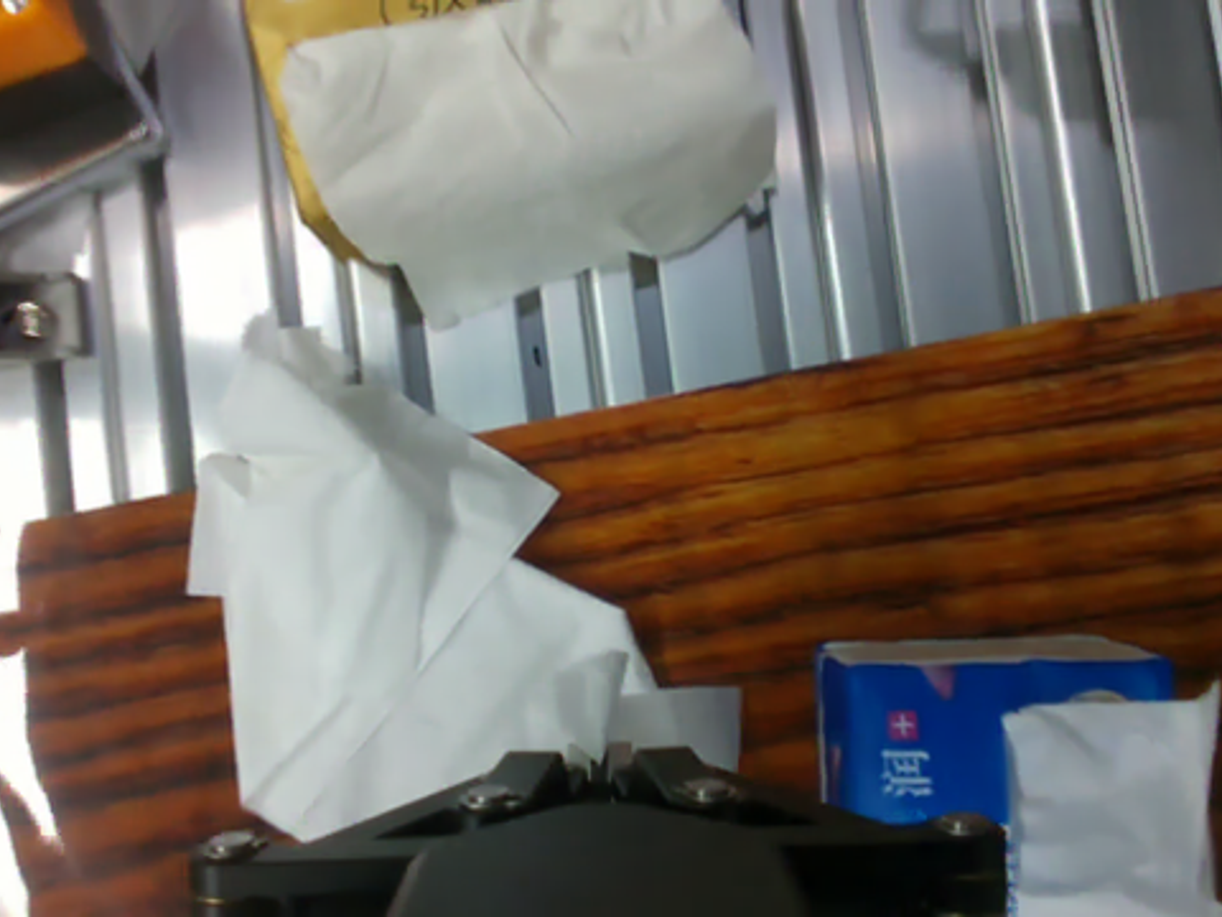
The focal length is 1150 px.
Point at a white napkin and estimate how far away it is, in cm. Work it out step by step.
Position in the image: (535, 136)
Edge pixels: (323, 201), (755, 62)
Span in the image = √((755 - 323)² + (201 - 62)²) = 454 px
Physical span ≈ 12.8 cm
Distance = focal length × physical span / span in the image = 1150 × 12.8 / 454 = 32.4 cm
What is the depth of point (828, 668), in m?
0.347
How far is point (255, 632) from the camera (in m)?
0.359
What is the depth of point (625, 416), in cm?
37.5
